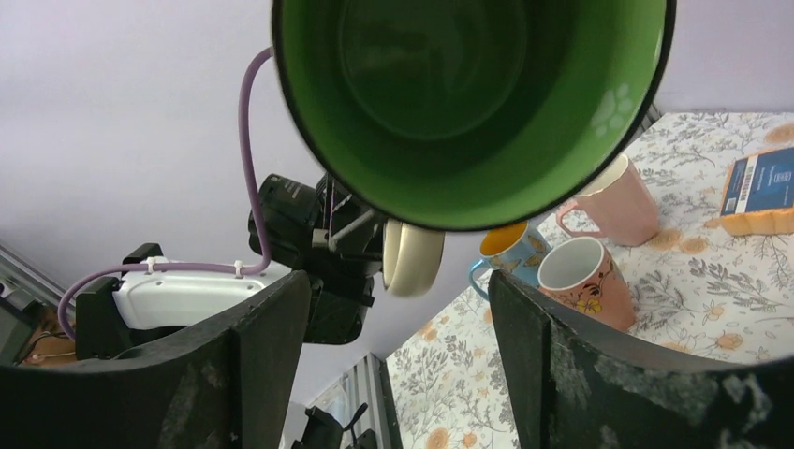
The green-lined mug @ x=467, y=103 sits 8 centimetres from the gripper's fingertips.
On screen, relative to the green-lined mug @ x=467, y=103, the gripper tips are lower.
